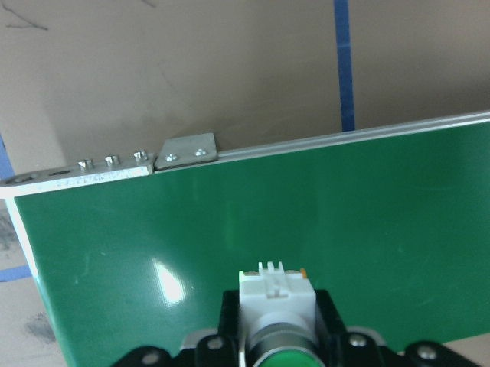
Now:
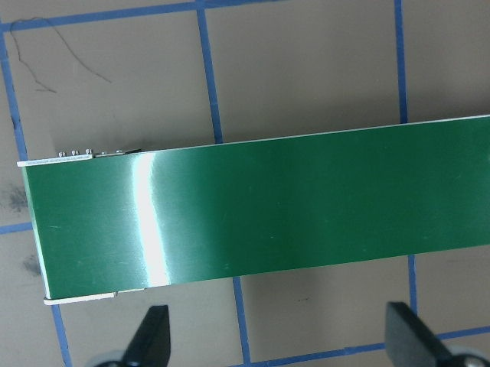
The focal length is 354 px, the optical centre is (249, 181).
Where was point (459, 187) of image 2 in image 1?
out of view
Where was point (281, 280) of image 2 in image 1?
hidden
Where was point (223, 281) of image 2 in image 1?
hidden
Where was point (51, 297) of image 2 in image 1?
out of view
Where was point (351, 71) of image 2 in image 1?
out of view
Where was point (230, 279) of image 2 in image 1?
hidden
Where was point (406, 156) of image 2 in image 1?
out of view
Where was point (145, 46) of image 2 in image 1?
out of view
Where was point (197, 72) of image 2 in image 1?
out of view
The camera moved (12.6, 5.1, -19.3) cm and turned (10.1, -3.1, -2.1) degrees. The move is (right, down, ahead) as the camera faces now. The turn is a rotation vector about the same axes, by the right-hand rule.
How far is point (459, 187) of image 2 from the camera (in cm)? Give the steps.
Match in image 1: out of view, so can't triangulate
Depth by eye ≈ 41.1 cm
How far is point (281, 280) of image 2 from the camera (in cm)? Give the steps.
Match in image 1: hidden, so can't triangulate
Depth by eye ≈ 48.3 cm
